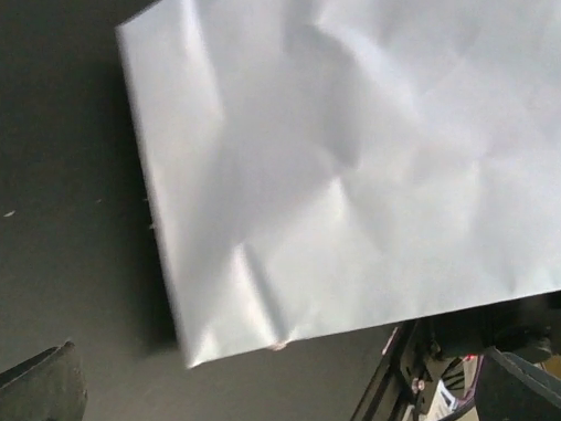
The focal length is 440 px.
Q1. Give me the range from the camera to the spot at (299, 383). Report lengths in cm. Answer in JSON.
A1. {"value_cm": 32.6}

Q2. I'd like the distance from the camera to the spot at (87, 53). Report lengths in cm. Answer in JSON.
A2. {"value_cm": 27.1}

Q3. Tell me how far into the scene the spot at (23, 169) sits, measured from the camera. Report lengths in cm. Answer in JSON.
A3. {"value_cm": 22.3}

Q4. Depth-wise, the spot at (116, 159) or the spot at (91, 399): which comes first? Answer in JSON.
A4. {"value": "spot at (91, 399)"}

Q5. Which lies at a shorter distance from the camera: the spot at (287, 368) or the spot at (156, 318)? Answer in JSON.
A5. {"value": "spot at (156, 318)"}

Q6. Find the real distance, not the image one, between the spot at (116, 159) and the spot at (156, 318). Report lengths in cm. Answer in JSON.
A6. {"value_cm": 9.9}

